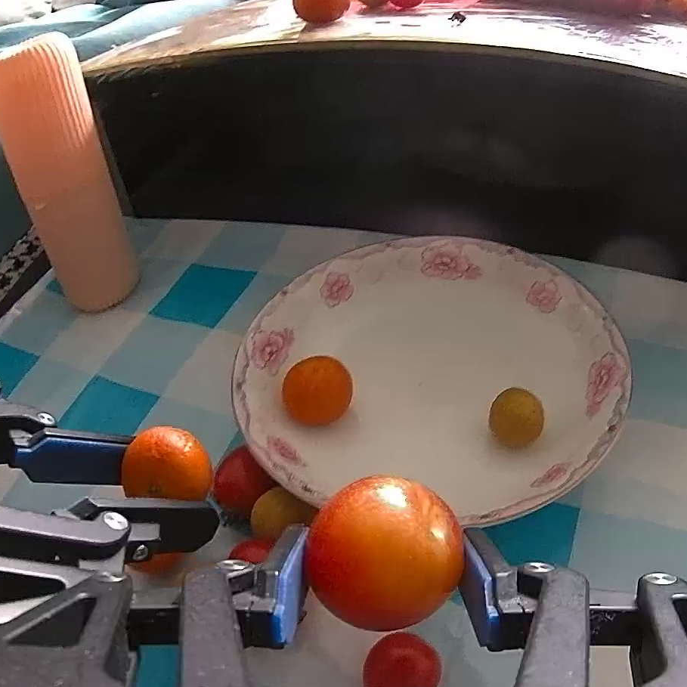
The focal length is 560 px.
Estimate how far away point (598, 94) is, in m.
0.23
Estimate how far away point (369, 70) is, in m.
0.27
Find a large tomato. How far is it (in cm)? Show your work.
Position in the image: (384, 552)
Edges: (328, 609), (440, 498)
Size in the image = √((440 − 328)² + (609 − 498)²) = 158 px
Real size ≈ 3.6 cm
Distance from the camera = focal length × real size ÷ size in the image = 560 × 3.6 ÷ 158 = 12.8 cm
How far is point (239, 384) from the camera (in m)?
0.25
